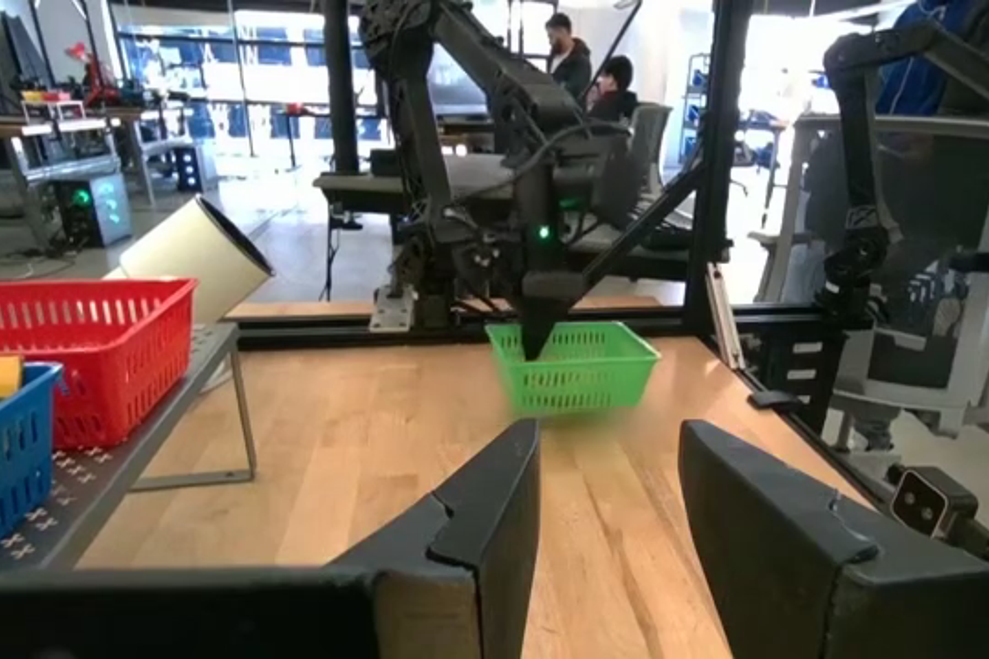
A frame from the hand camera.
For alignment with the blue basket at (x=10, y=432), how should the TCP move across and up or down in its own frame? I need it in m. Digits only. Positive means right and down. [-0.227, 0.060]
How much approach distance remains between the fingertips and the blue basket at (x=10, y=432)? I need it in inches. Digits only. 4.3
